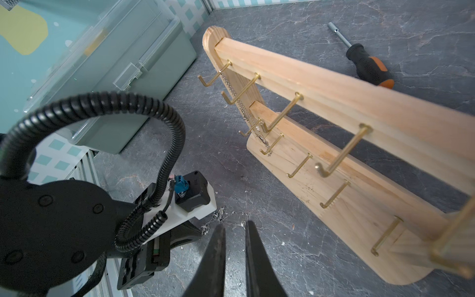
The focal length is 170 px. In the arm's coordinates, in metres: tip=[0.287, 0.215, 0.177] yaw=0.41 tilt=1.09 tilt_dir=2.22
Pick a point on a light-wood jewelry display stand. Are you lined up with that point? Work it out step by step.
Light-wood jewelry display stand: at (408, 239)
Spot straight below the gripper: (287, 250)
Offset right in the image ≈ 0.126 m
Offset up in the image ≈ 0.007 m
Image right, in the arm's axes = (cos(yaw), sin(yaw)) = (cos(0.41), sin(0.41)) = (0.917, 0.399)
Image up, in the arm's axes = (-sin(yaw), cos(yaw)) = (-0.399, 0.917)
Move = offset right × image right + offset up × image up = 0.126 × (0.917, 0.399) + 0.007 × (-0.399, 0.917) = (0.113, 0.057) m
Target = tip + move = (0.287, 0.215) + (0.113, 0.057) = (0.400, 0.272) m
Length of the move = √(0.113² + 0.057²) = 0.127 m
Lined up (within 0.02 m)? 0.127 ≥ 0.02, so no
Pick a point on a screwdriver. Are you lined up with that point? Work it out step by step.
Screwdriver: at (371, 70)
Spot straight below the gripper: (287, 250)
Offset right in the image ≈ 0.167 m
Offset up in the image ≈ 0.212 m
Image right, in the arm's axes = (cos(yaw), sin(yaw)) = (cos(0.41), sin(0.41)) = (0.917, 0.399)
Image up, in the arm's axes = (-sin(yaw), cos(yaw)) = (-0.399, 0.917)
Move = offset right × image right + offset up × image up = 0.167 × (0.917, 0.399) + 0.212 × (-0.399, 0.917) = (0.069, 0.261) m
Target = tip + move = (0.287, 0.215) + (0.069, 0.261) = (0.356, 0.476) m
Length of the move = √(0.069² + 0.261²) = 0.270 m
Lined up (within 0.02 m)? 0.270 ≥ 0.02, so no
